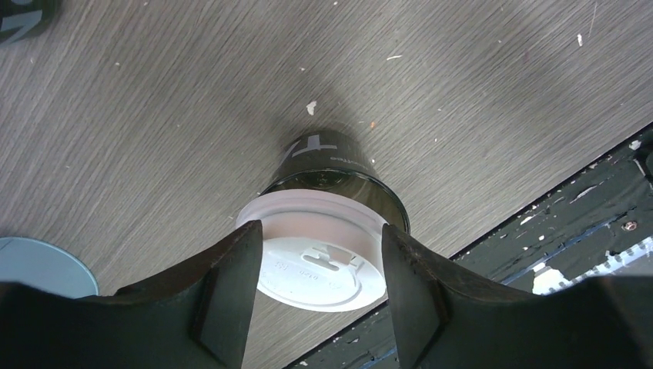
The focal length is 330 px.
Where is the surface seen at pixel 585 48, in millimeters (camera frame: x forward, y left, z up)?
(222, -175, 93)

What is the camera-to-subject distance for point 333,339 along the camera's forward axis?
368mm

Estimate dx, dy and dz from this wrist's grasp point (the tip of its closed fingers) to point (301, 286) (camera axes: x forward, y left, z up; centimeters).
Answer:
(2.5, 1.1, -3.5)

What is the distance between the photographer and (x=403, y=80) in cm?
22.9

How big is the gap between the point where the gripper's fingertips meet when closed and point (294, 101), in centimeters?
11.7

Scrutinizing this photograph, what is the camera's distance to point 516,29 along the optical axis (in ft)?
0.706

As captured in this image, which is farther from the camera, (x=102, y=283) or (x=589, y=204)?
(x=102, y=283)

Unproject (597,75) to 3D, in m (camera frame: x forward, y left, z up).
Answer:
(0.231, -0.190, 0.078)

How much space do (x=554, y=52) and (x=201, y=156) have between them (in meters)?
0.260

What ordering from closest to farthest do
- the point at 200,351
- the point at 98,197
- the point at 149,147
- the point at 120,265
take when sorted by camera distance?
1. the point at 200,351
2. the point at 149,147
3. the point at 98,197
4. the point at 120,265

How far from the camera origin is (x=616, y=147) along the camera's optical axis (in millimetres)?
263

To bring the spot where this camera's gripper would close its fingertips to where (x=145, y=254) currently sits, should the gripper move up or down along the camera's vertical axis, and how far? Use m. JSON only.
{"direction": "down", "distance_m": 0.044}

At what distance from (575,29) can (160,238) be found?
35.1 centimetres

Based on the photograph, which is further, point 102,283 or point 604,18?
point 102,283

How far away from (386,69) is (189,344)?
0.205 metres

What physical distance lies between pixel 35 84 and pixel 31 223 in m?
0.127

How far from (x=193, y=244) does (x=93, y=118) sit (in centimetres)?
12.6

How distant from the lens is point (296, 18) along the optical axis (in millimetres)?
208

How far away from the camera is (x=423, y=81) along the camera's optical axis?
230 millimetres

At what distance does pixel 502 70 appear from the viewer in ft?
0.747

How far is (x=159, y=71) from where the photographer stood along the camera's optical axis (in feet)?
0.726

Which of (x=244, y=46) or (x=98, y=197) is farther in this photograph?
(x=98, y=197)

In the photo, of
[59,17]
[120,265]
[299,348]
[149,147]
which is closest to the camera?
[59,17]

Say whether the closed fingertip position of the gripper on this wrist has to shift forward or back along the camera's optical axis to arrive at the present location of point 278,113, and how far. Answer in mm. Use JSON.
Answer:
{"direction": "forward", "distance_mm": 89}

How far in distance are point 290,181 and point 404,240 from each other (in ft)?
0.204

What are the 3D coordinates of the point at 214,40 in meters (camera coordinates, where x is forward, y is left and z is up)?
(0.213, 0.072, 0.094)

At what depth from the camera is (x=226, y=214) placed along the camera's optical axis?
28.0 cm
